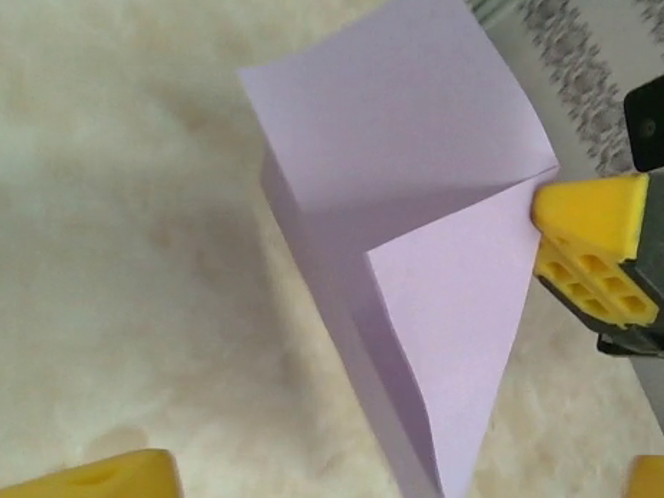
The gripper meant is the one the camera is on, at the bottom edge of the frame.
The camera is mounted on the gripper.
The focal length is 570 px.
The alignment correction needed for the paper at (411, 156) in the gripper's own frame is 0.3 cm right and 2.1 cm up.
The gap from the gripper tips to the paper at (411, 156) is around 13.6 cm.
